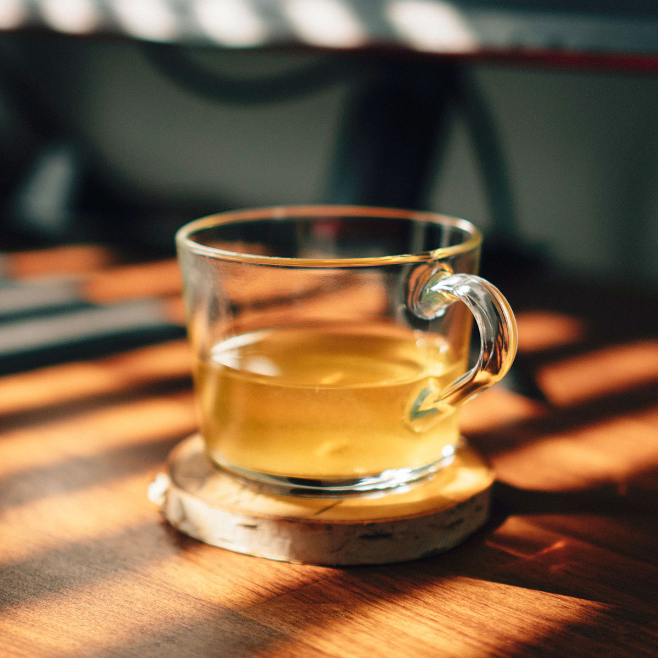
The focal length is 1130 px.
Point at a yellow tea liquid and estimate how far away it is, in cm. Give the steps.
Pixel: (325, 402)
Edge pixels: (201, 404), (454, 410)
Span in pixels = sqrt((454 - 201)^2 + (410 - 404)^2) = 253 px
Physical span: about 7.5 cm
Distance = focal length * physical span / span in pixels = 1130 * 7.5 / 253 = 33.5 cm
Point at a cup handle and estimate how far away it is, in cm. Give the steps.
Pixel: (487, 328)
Edge pixels: (458, 273), (483, 388)
Span in pixels = sqrt((483 - 458)^2 + (388 - 273)^2) = 118 px
Physical span: about 3.3 cm
Distance = focal length * physical span / span in pixels = 1130 * 3.3 / 118 = 31.6 cm
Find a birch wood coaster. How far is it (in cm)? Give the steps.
Pixel: (322, 518)
Edge pixels: (148, 494), (486, 518)
Span in pixels = sqrt((486 - 148)^2 + (518 - 494)^2) = 339 px
Physical span: about 9.7 cm
Distance = focal length * physical span / span in pixels = 1130 * 9.7 / 339 = 32.3 cm
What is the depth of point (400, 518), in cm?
32.0
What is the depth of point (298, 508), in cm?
32.5
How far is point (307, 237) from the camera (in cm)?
40.8
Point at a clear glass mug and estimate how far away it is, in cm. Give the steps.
Pixel: (336, 342)
Edge pixels: (189, 340), (516, 345)
Span in pixels = sqrt((516 - 189)^2 + (345 - 340)^2) = 327 px
Physical span: about 9.8 cm
Distance = focal length * physical span / span in pixels = 1130 * 9.8 / 327 = 33.9 cm
